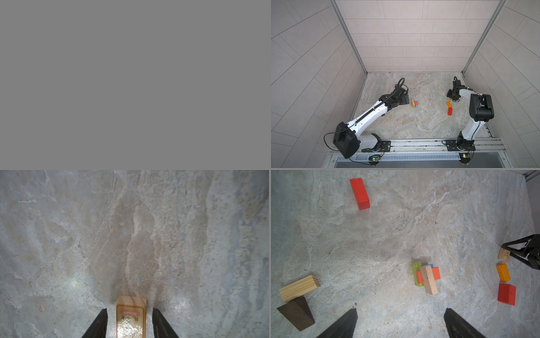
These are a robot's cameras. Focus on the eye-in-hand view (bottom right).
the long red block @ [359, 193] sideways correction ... 9.9 centimeters left.
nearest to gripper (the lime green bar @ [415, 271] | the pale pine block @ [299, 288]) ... The lime green bar.
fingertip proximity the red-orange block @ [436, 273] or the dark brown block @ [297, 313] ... The red-orange block.
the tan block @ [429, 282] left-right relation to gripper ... Right.
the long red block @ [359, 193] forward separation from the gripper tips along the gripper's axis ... 21.7 centimeters.
